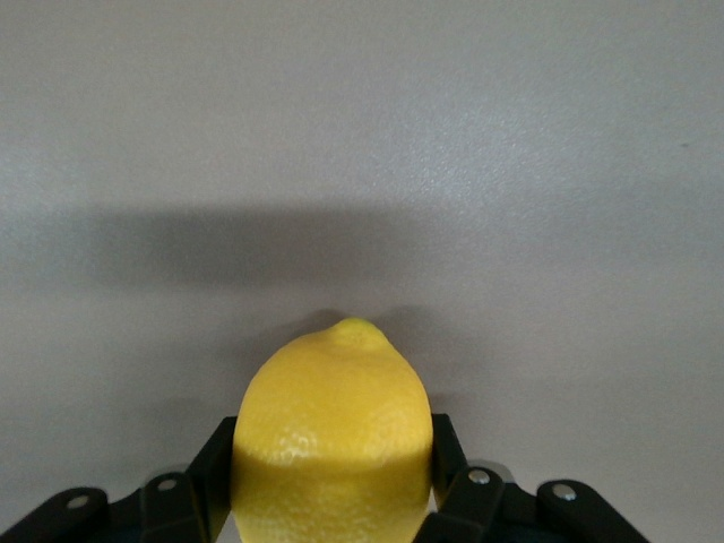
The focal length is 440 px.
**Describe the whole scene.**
A yellow lemon sits between two black gripper fingers at the bottom of the view. Behind it is a plain grey surface with soft shadows and a faint sheen. Nothing else is on the visible part of the surface.

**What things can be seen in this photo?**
A lemon, two black gripper fingers and a plain grey surface.

**How far from the camera would you say the surface at <54, 382> is?**
~6.5 in

**Tell me which of the lemon at pixel <334, 406> and the surface at <515, 98> sits nearer to the lens.**
The lemon at pixel <334, 406>

**does the camera sit more than 2.7 in from the surface at <55, 138>
(yes/no)**
Yes

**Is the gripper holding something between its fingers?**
Yes, there is a yellow lemon between the gripper's fingers.

**Now find how far the surface at <204, 481> is from the lemon at pixel <334, 406>.**
~1.6 in

